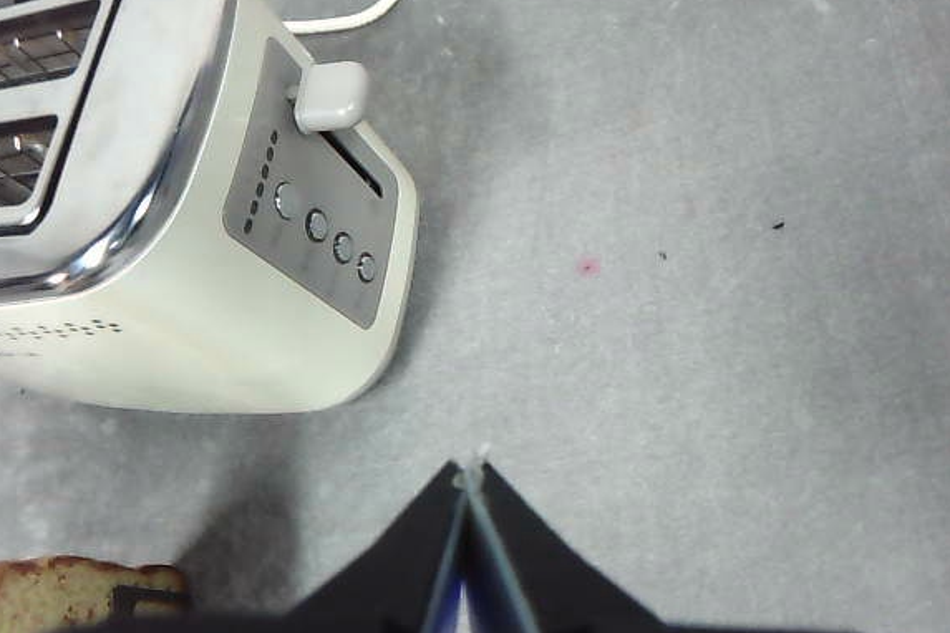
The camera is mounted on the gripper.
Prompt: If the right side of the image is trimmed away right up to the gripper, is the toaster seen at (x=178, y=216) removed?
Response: No.

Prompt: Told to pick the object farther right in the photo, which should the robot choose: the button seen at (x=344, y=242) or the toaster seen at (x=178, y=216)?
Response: The button.

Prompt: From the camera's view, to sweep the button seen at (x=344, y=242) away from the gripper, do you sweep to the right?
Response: No.

